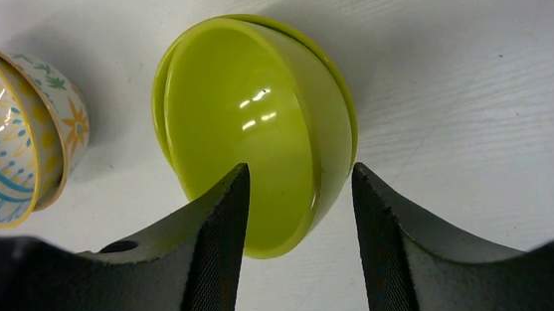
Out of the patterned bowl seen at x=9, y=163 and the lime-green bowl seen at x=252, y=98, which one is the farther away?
The patterned bowl.
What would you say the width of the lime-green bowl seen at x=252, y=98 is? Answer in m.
0.109 m.
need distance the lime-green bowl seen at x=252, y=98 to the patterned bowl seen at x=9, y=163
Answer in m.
0.201 m.
